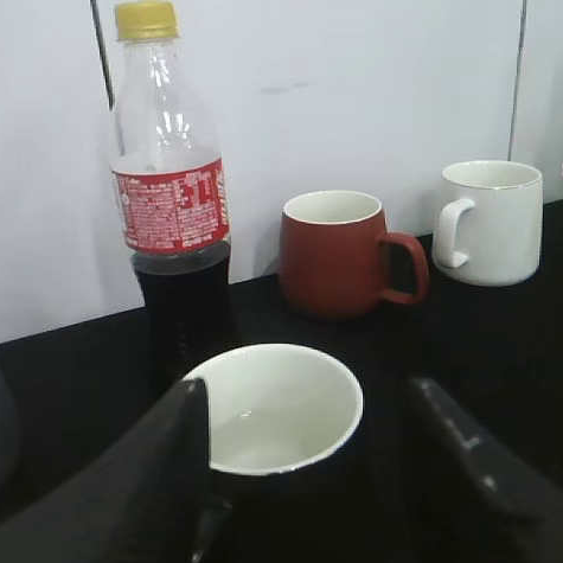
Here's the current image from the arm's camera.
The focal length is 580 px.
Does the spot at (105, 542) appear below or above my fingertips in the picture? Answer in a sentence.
The spot at (105, 542) appears below the fingertips in the picture.

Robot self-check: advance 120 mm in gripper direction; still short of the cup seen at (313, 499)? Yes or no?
No

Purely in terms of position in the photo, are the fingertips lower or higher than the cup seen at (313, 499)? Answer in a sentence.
In the photo, the fingertips appear higher than the cup seen at (313, 499).

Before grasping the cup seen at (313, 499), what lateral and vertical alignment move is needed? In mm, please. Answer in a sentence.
In the wrist camera view, aligning the jaws with the cup seen at (313, 499) takes a move of 5 mm to the right and 77 mm down.

